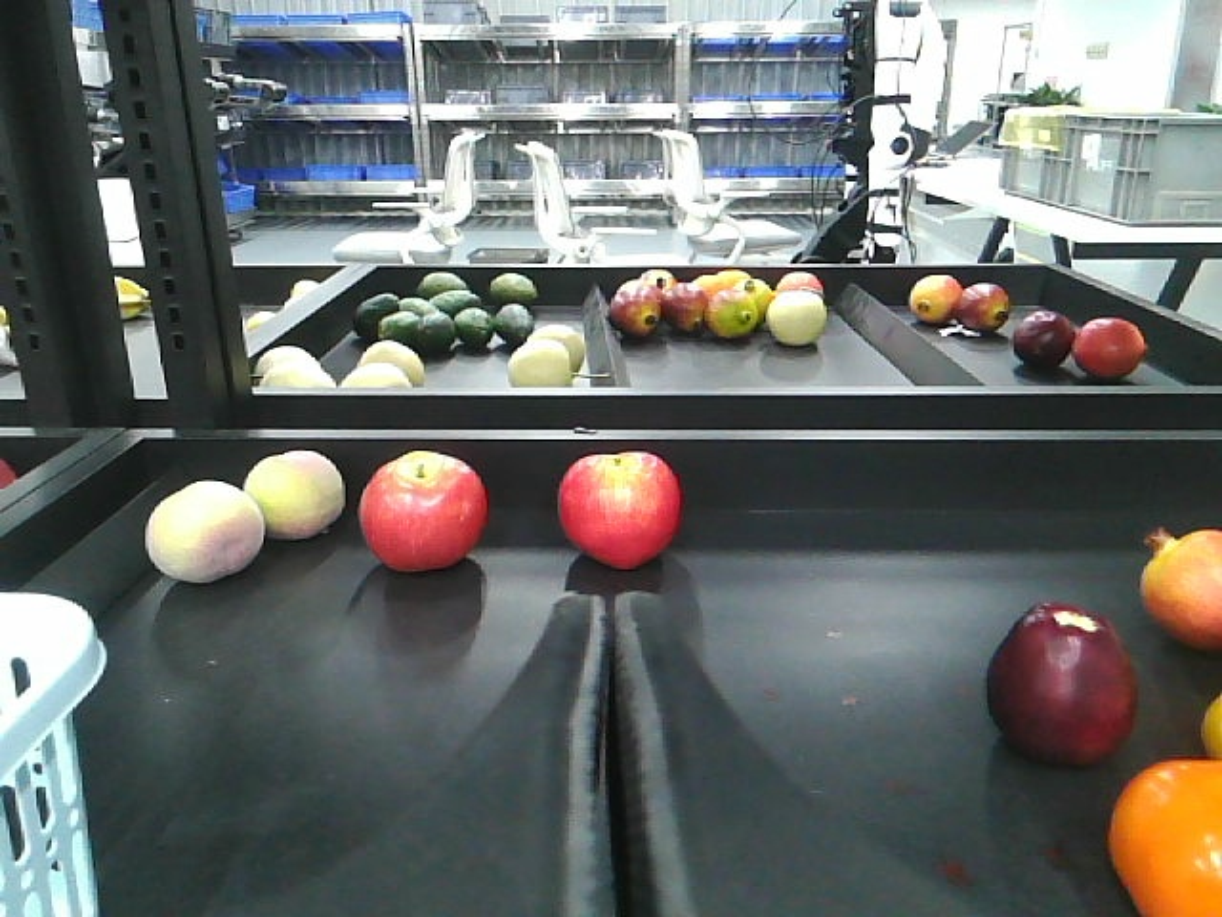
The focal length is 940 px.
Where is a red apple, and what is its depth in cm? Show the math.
Location: (621, 501)
Edge pixels: (560, 510), (680, 510)
Apparent span = 680 - 560 = 120 px
Actual span ≈ 9.5 cm
Distance = focal length * actual span / apparent span = 940 * 9.5 / 120 = 74.4 cm
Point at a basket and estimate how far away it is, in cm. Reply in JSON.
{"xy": [52, 654], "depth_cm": 38.1}
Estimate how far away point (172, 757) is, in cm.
54.4
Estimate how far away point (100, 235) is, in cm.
89.0
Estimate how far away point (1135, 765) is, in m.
0.530
